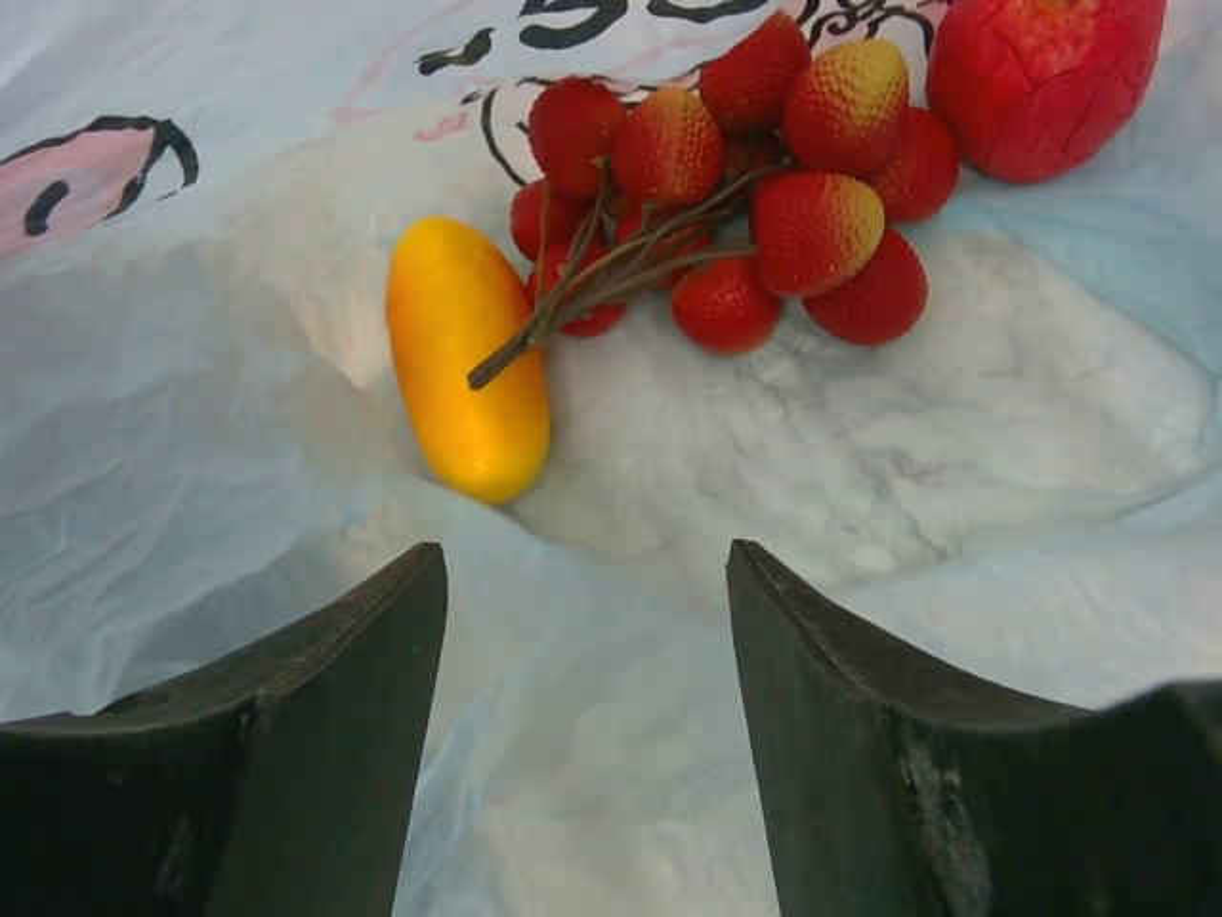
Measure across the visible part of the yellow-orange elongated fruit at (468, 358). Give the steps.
Real span ≈ 10.9 cm
Opposite edges: (441, 219), (498, 504)
Apparent span = sqrt((498 - 441)^2 + (504 - 219)^2) = 291 px
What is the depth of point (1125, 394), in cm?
23.4
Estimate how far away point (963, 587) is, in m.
0.236
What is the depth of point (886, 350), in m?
0.264
